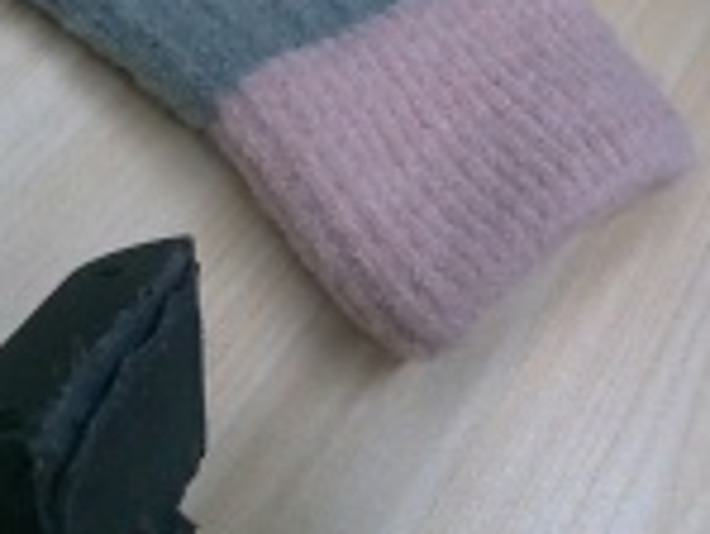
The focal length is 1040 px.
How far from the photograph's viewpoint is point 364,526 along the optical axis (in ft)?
0.52

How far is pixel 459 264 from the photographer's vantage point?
157 millimetres

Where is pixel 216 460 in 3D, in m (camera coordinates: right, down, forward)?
(-0.020, 0.029, 0.156)

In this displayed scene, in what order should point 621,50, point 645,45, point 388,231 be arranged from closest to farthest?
1. point 388,231
2. point 621,50
3. point 645,45

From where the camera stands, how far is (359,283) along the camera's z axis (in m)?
0.15

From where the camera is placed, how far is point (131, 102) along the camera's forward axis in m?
0.17

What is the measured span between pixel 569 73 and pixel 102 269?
0.353ft

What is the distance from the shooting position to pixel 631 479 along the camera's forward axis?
17.6 cm

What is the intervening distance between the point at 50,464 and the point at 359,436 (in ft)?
0.31

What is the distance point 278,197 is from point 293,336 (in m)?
0.02

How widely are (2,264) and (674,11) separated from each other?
0.493 ft

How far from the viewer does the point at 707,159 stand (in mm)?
210

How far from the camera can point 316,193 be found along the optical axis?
0.515 ft

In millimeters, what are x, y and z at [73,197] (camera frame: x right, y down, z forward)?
(-43, -11, 165)

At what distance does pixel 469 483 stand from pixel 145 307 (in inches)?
3.55

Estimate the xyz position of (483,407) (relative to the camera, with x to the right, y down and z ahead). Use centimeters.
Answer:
(2.2, 2.3, 17.3)

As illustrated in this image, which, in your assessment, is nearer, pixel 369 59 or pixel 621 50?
pixel 369 59

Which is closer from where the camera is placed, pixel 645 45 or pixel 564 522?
pixel 564 522

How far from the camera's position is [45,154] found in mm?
167

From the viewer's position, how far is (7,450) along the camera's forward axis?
0.229 ft

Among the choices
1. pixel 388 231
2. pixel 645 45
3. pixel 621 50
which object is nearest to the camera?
pixel 388 231

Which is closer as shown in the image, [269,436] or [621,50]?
[269,436]

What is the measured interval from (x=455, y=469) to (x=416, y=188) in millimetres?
46
